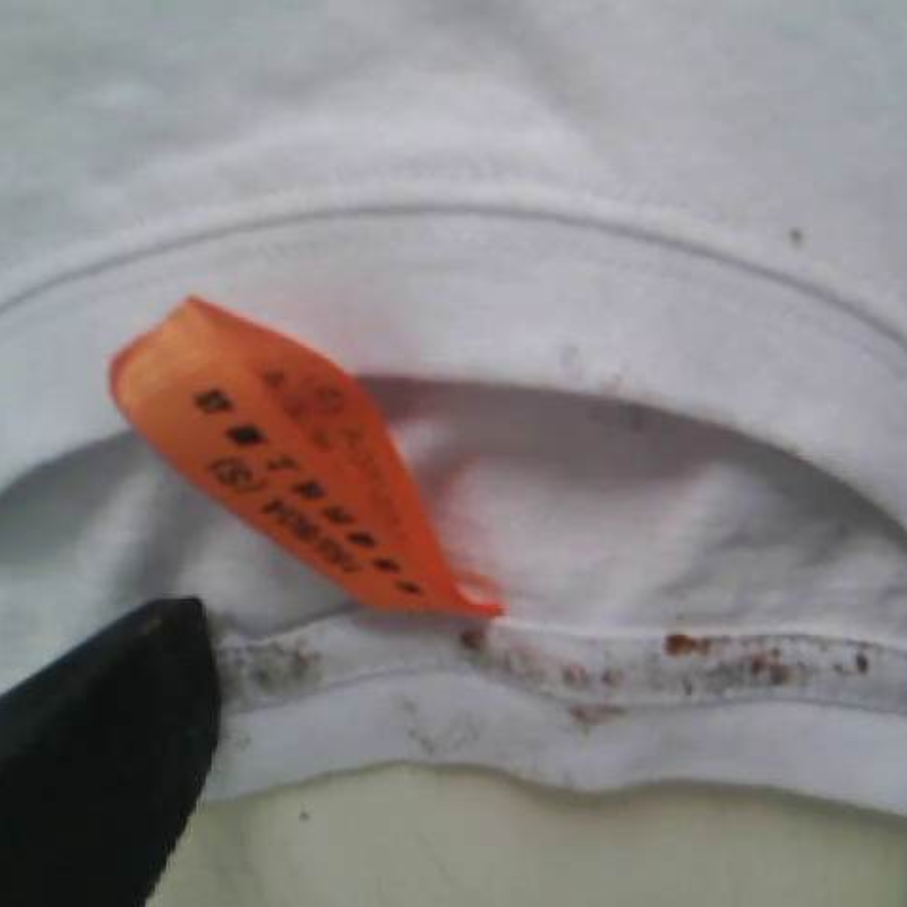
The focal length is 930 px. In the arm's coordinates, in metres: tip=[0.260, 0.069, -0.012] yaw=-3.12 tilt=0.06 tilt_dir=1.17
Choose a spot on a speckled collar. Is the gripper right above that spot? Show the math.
Speckled collar: pixel (590, 662)
Spot straight below the gripper: (580, 659)
Gap right in the image ≈ 0.001 m
Gap up in the image ≈ 0.000 m
Image right, in the arm's axes = (cos(yaw), sin(yaw)) = (cos(-3.12), sin(-3.12)) = (-1.000, -0.022)
Image up, in the arm's axes = (-sin(yaw), cos(yaw)) = (0.022, -1.000)
Move = gap right × image right + gap up × image up = 0.001 × (-1.000, -0.022) + 0.000 × (0.022, -1.000) = (-0.001, 0.000) m
Goal = tip + move = (0.260, 0.069) + (-0.001, 0.000) = (0.259, 0.069) m
Distance to move = √((-0.001)² + 0.000²) = 0.001 m
Lined up (within 0.02 m)? 0.001 < 0.02, so yes
